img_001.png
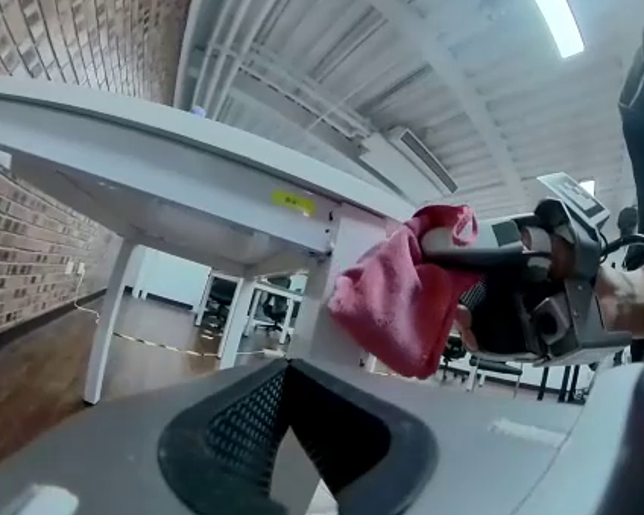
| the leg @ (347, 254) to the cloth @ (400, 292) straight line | 75 millimeters |
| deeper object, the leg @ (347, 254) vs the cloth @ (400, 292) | The leg |
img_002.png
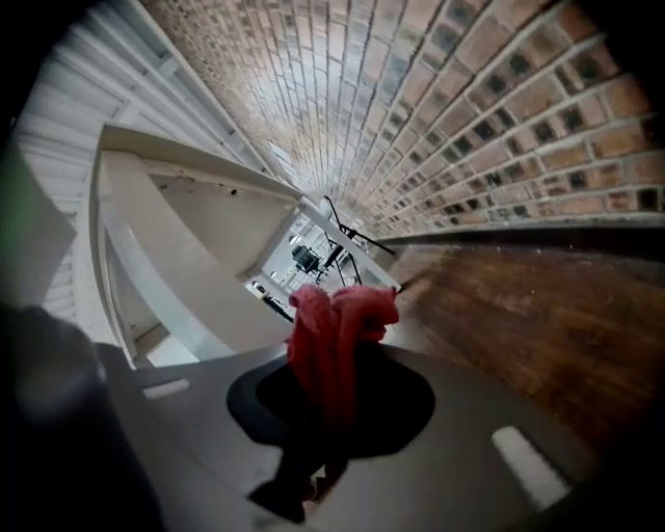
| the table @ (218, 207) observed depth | 301 millimeters |
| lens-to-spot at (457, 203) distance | 473 millimeters |
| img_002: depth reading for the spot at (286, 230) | 834 millimeters |
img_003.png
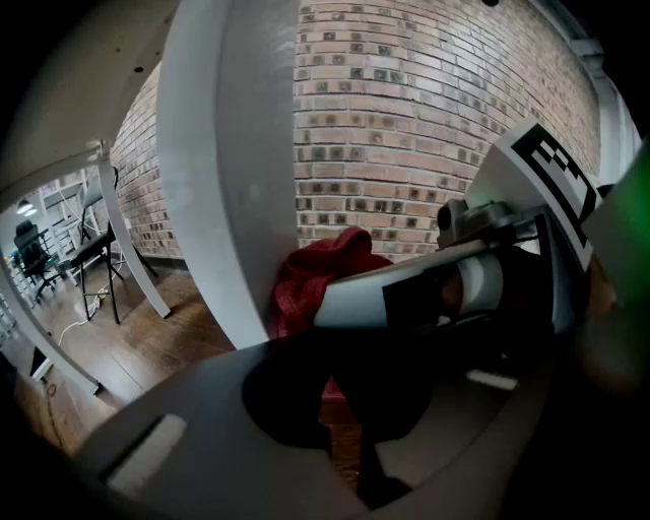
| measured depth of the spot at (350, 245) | 93 millimeters |
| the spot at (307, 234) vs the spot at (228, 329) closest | The spot at (228, 329) |
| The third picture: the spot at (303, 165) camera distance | 509 millimeters |
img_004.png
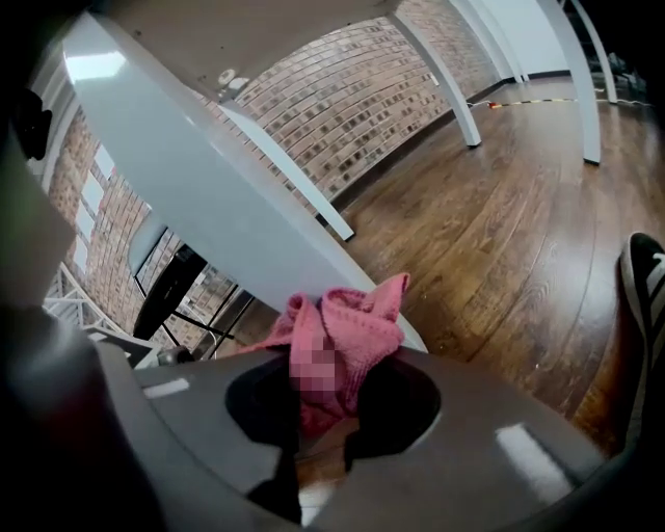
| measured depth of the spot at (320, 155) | 792 millimeters |
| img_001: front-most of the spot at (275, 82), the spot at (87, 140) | The spot at (87, 140) |
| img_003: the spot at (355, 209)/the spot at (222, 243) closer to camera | The spot at (222, 243) |
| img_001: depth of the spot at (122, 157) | 139 millimeters |
